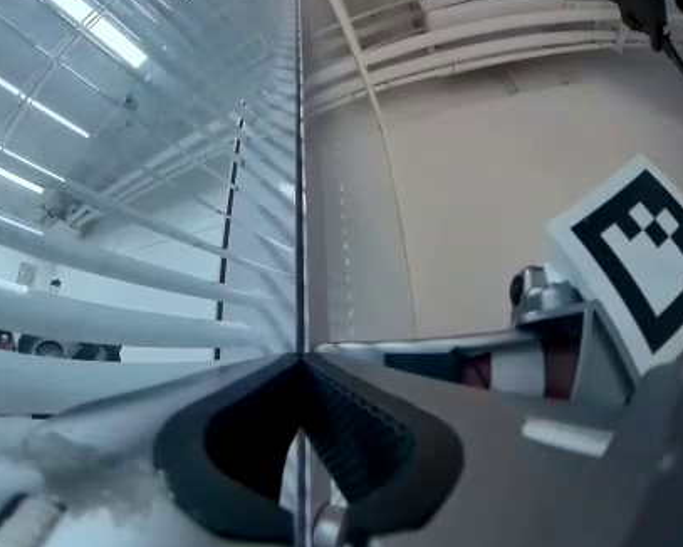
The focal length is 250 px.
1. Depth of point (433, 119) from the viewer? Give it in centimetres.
about 156.7 cm
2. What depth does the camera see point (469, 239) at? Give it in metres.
about 1.378 m
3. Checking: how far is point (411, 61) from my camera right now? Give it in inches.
about 48.6 in
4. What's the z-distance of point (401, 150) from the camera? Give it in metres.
about 1.583 m
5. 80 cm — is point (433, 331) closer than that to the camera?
no
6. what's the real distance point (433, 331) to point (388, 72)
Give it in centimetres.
about 154.8 cm
